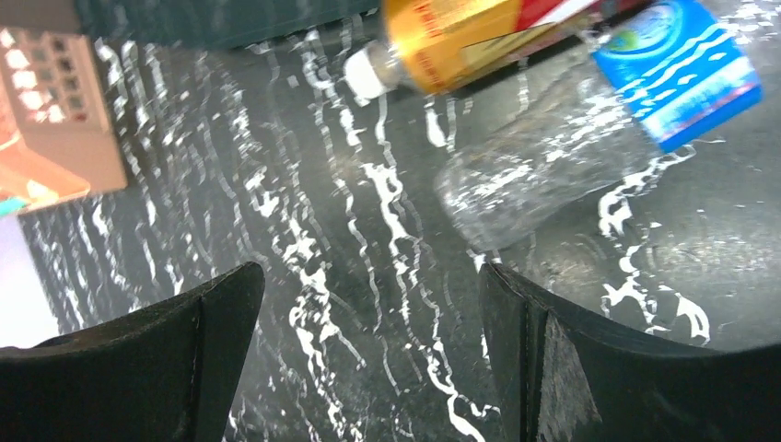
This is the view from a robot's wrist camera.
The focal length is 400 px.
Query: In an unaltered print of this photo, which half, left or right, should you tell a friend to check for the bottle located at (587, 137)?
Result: Right
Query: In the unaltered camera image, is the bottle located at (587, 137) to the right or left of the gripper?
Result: Right
